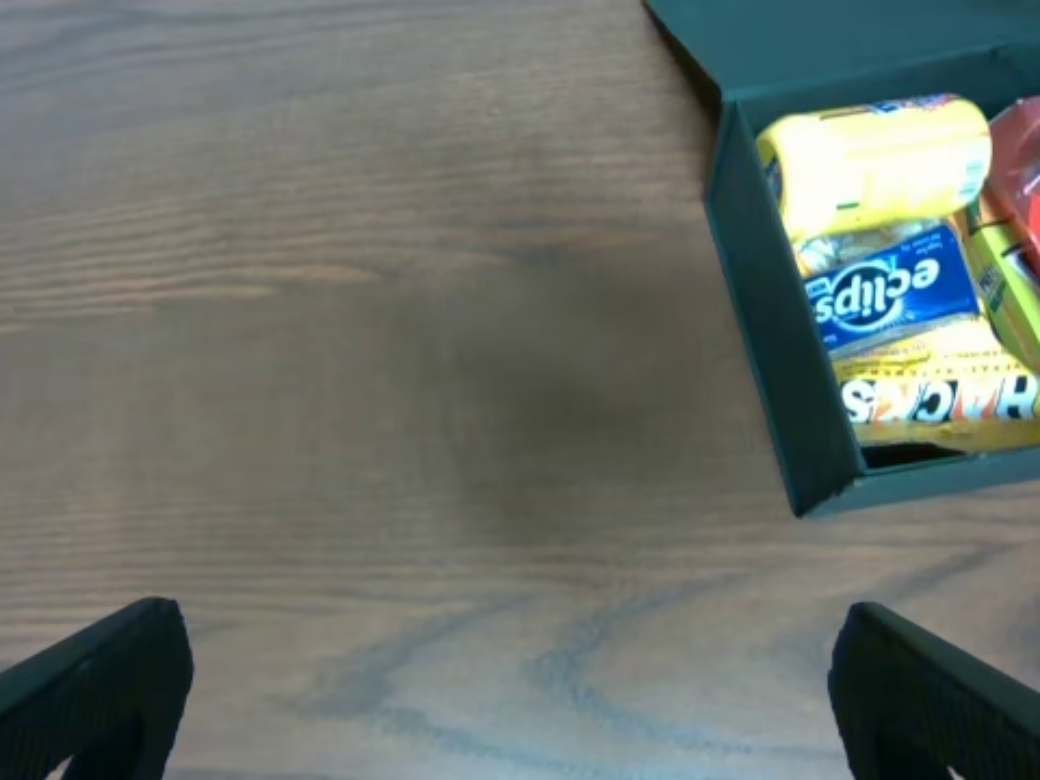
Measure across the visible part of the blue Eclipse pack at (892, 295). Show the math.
Physical size ≈ 4.2 cm
Edges: (877, 251), (906, 337)
Apparent size = √((906 − 877)² + (337 − 251)²) = 91 px
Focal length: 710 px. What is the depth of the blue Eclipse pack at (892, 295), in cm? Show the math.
Distance from the camera = focal length × physical size ÷ apparent size = 710 × 4.2 ÷ 91 = 32.8 cm
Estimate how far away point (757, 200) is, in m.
0.311
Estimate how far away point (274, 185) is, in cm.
43.3
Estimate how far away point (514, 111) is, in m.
0.429
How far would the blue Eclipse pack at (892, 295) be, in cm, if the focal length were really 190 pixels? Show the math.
Distance from the camera = focal length × physical size ÷ apparent size = 190 × 4.2 ÷ 91 = 8.8 cm
